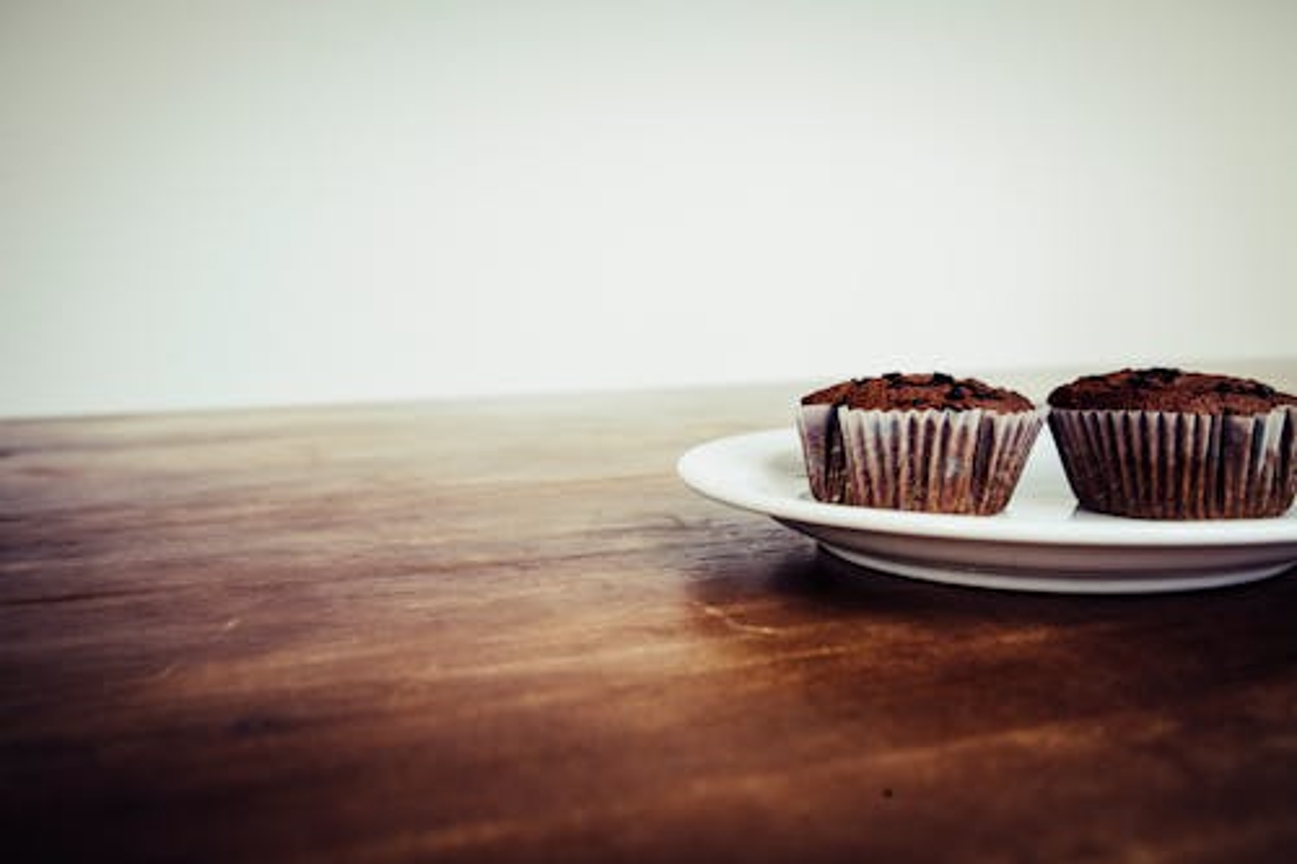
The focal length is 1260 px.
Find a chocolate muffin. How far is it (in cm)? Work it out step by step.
Position in the image: (916, 442)
Edge pixels: (802, 439), (1031, 444)
Apparent span = √((1031 - 802)² + (444 - 439)²) = 229 px
Real span ≈ 6.6 cm
Distance = focal length · real span / apparent span = 1260 · 6.6 / 229 = 36.3 cm
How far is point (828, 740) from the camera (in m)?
0.228
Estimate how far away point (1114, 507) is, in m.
0.365
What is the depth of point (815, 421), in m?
0.370
